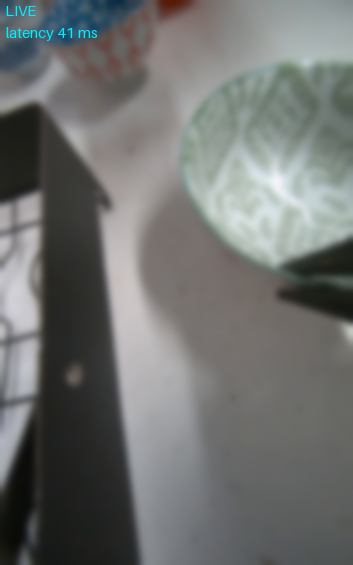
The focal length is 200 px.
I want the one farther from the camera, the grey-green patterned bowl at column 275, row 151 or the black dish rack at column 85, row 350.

The grey-green patterned bowl

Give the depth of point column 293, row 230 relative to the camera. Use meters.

~0.121 m

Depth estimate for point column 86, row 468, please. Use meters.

~0.071 m

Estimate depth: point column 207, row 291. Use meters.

~0.137 m

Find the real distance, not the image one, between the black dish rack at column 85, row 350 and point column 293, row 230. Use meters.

~0.126 m

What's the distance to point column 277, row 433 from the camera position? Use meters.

~0.105 m

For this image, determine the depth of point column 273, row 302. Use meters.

~0.127 m

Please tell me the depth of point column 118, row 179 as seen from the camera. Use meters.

~0.187 m

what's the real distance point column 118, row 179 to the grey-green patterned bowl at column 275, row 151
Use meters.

~0.126 m

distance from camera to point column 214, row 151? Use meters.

~0.110 m

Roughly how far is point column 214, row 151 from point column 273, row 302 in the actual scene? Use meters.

~0.095 m

